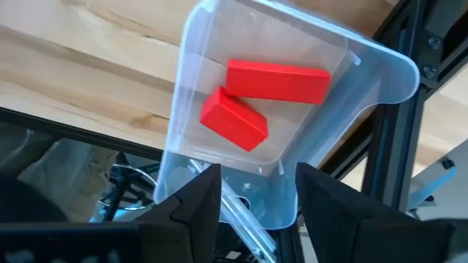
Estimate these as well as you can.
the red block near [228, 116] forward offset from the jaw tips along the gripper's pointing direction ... 10.7 centimeters
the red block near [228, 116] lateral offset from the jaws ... 1.9 centimeters left
